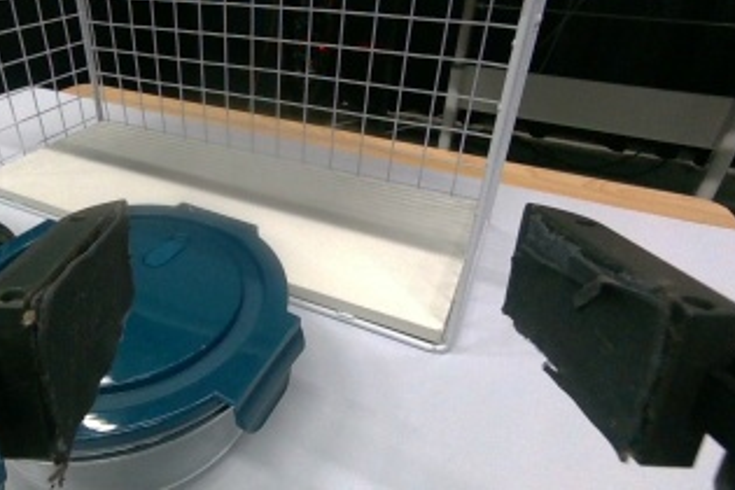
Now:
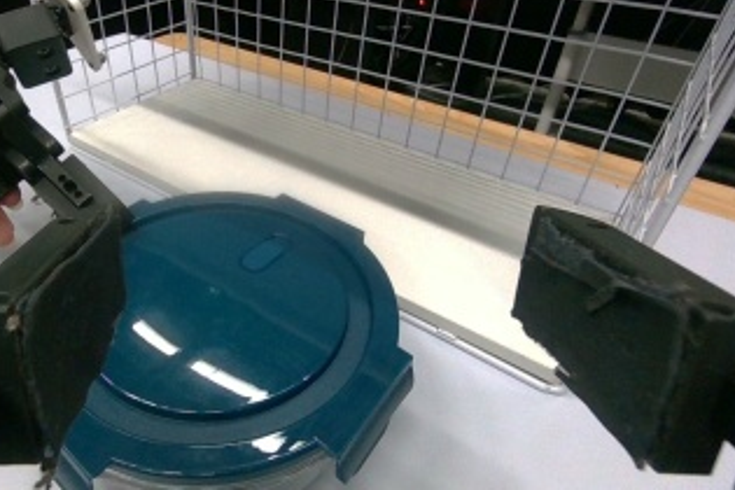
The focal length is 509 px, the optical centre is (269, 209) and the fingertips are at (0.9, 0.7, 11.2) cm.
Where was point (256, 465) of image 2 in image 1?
[162, 419]
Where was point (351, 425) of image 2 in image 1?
[246, 379]
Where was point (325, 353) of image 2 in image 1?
[222, 325]
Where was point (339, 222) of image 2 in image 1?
[234, 220]
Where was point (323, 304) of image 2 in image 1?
[220, 287]
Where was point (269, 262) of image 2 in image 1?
[170, 258]
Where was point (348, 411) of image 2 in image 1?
[244, 369]
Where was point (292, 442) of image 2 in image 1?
[194, 399]
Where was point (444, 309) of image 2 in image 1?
[341, 293]
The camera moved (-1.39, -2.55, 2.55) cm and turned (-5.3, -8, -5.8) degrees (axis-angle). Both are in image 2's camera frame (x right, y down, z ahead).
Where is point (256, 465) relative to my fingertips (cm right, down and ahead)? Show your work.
In image 1: (162, 419)
Lens distortion: small
Corrected for the turn = (162, 419) rotated by (5.3, 8, 5.8) degrees = (220, 354)
Shift in y = 354 − 465 = -111 px
Pixels from centre = 354 − 209 = 145 px
Depth = (focal length × move down − pixels from centre × move ahead) ÷ shift = (509 × (-2.55) − 145 × 2.55) ÷ (-111) = (-1297.95 − 369.75) ÷ (-111) = -1667.7 ÷ (-111) = 15.0 cm
Right of the camera = (x − centre x) × depth ÷ focal length = (256 − 269) × 15.0 ÷ 509 = -0.4 cm
Down from the camera = (y − centre y) × depth ÷ focal length = (465 − 209) × 15.0 ÷ 509 = 7.5 cm
From the fingertips = (right, down, depth) − fingertips = (-0.4, 7.5, 15.0) − (0.9, 0.7, 11.2) = (-1.3, 6.8, 3.8) cm
Would closing now pinch that exact spot? no
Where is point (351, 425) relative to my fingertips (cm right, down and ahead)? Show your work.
In image 1: (246, 379)
Lens distortion: small
Corrected for the turn = (246, 379) rotated by (5.3, 8, 5.8) degrees = (302, 329)
Shift in y = 329 − 425 = -96 px
Pixels from centre = 329 − 209 = 120 px
Depth = (focal length × move down − pixels from centre × move ahead) ÷ shift = (509 × (-2.55) − 120 × 2.55) ÷ (-96) = (-1297.95 − 306) ÷ (-96) = -1603.95 ÷ (-96) = 16.7 cm
Right of the camera = (x − centre x) × depth ÷ focal length = (351 − 269) × 16.7 ÷ 509 = 2.7 cm
Down from the camera = (y − centre y) × depth ÷ focal length = (425 − 209) × 16.7 ÷ 509 = 7.1 cm
From the fingertips = (right, down, depth) − fingertips = (2.7, 7.1, 16.7) − (0.9, 0.7, 11.2) = (1.8, 6.4, 5.5) cm
Would closing now pinch that exact spot? no
